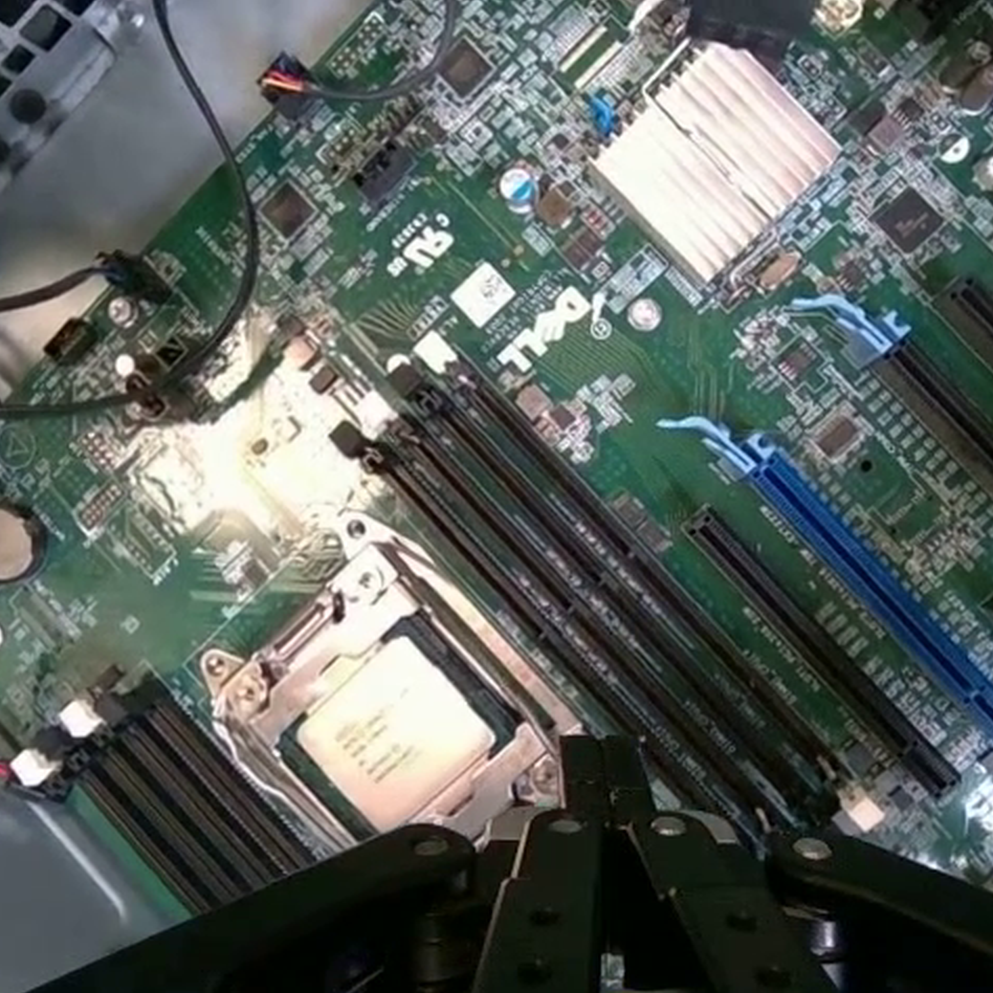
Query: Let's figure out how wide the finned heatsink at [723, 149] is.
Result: 4.4cm.
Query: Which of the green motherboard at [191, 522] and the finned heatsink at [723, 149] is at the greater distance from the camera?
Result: The green motherboard.
